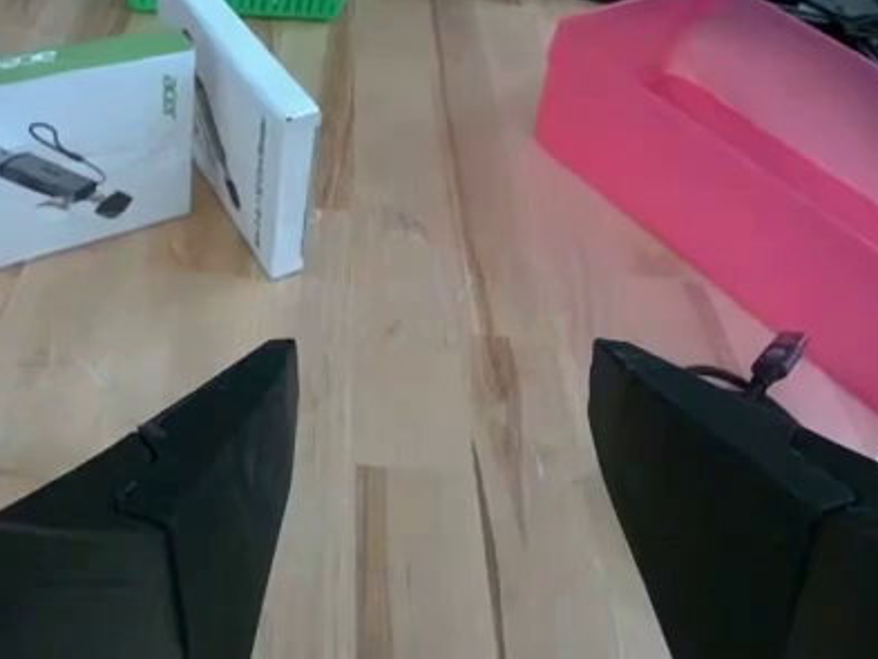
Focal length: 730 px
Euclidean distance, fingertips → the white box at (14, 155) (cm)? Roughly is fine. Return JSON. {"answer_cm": 20}
